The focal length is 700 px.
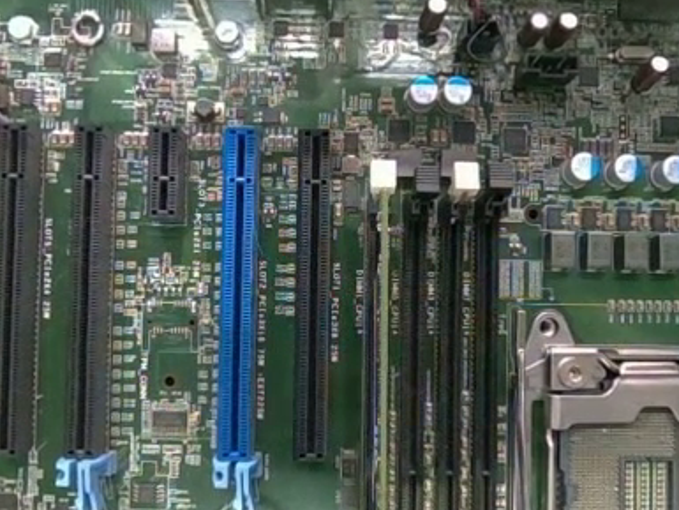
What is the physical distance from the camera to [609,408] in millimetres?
189

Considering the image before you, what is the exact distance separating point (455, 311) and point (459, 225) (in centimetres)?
2.4

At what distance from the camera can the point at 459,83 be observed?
0.636ft

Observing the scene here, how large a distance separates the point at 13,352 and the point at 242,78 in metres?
0.099

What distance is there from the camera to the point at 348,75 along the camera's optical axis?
20.3cm

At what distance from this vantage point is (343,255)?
197 millimetres

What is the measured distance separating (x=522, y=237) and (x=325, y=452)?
0.083m

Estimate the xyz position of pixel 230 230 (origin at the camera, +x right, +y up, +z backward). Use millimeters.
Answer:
(-30, 7, -191)

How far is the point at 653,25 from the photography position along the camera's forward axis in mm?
207

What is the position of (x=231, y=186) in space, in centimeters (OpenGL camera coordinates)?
(-2.9, 1.9, -19.2)

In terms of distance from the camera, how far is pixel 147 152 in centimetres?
20.0

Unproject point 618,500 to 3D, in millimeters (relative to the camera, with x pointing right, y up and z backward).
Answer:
(79, -69, -190)

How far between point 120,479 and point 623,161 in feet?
0.546

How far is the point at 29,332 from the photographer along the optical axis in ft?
0.630

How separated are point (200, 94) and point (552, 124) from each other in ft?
0.335

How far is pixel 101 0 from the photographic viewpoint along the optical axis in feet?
0.669

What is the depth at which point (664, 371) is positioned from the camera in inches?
7.59

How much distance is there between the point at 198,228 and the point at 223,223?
0.034ft
